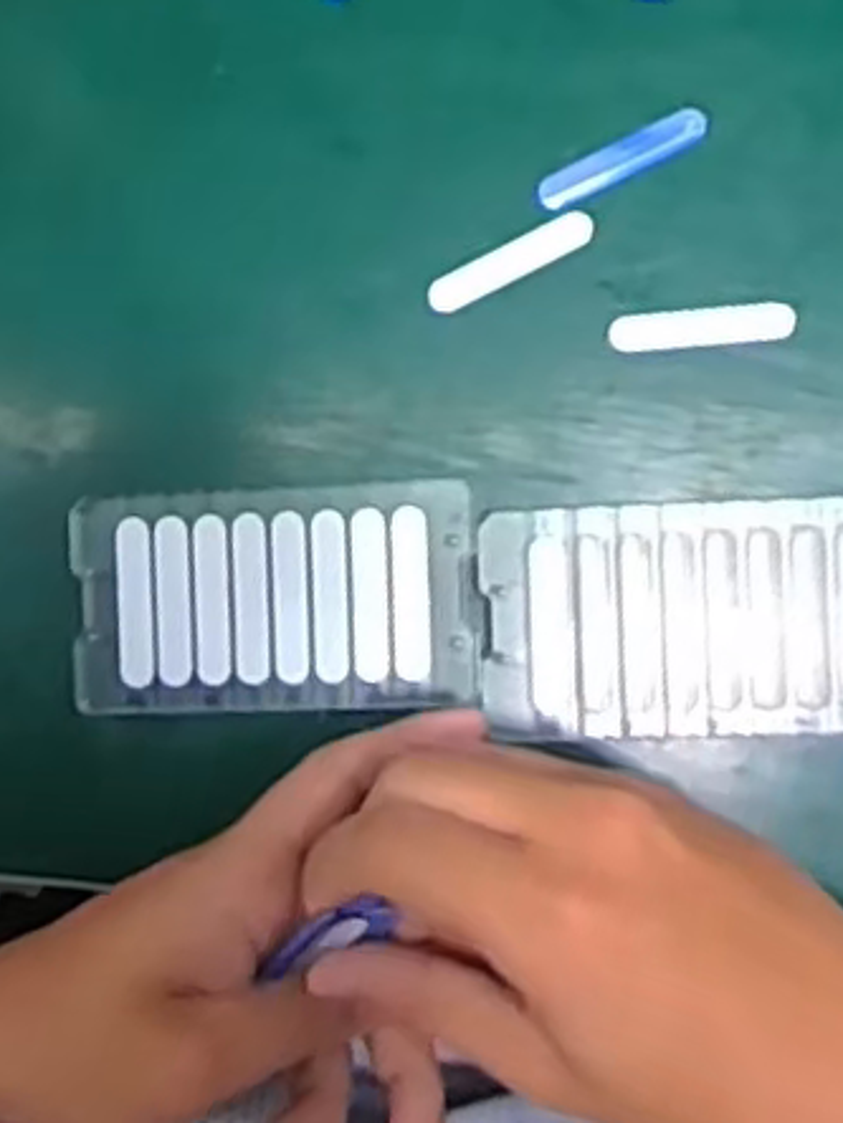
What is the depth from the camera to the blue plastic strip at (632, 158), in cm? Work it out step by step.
Edges: (537, 201), (708, 116)
Actual size across the view ~ 5.6 cm
Apparent size = sqrt((708 - 537)**2 + (201 - 116)**2) = 191 px
Focal length ~ 1440 px
Distance = focal length * actual size / apparent size = 1440 * 5.6 / 191 = 42.2 cm
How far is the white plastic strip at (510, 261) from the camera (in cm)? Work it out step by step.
Edges: (428, 305), (593, 220)
Actual size across the view ~ 5.5 cm
Apparent size = sqrt((593 - 428)**2 + (305 - 220)**2) = 186 px
Distance = focal length * actual size / apparent size = 1440 * 5.5 / 186 = 42.6 cm
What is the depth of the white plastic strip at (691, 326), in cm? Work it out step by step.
Edges: (606, 336), (797, 319)
Actual size across the view ~ 5.6 cm
Apparent size = sqrt((797 - 606)**2 + (336 - 319)**2) = 192 px
Distance = focal length * actual size / apparent size = 1440 * 5.6 / 192 = 42.0 cm
